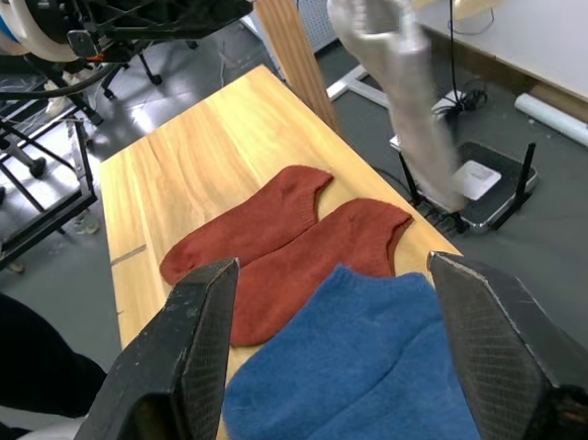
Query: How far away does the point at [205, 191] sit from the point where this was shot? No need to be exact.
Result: The camera depth at the point at [205, 191] is 47 cm.
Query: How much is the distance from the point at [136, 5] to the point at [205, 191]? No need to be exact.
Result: The real-world distance between the point at [136, 5] and the point at [205, 191] is approximately 30 cm.
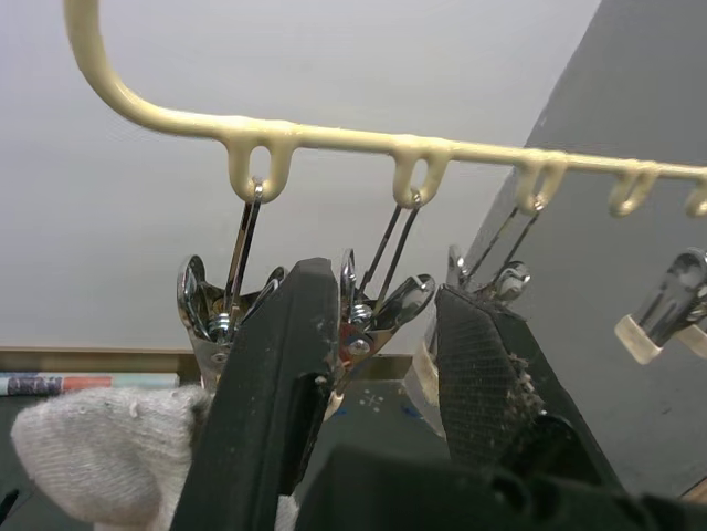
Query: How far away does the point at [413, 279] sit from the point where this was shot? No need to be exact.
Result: The camera depth at the point at [413, 279] is 12 cm.
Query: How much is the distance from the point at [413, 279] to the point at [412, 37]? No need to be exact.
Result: The real-world distance between the point at [413, 279] and the point at [412, 37] is approximately 58 cm.
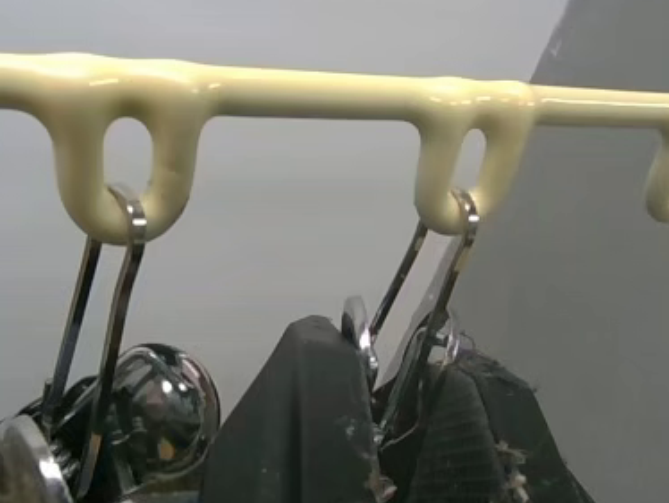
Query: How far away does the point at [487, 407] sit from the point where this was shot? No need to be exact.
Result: The camera depth at the point at [487, 407] is 7 cm.
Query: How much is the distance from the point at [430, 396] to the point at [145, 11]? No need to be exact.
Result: The real-world distance between the point at [430, 396] and the point at [145, 11] is approximately 51 cm.
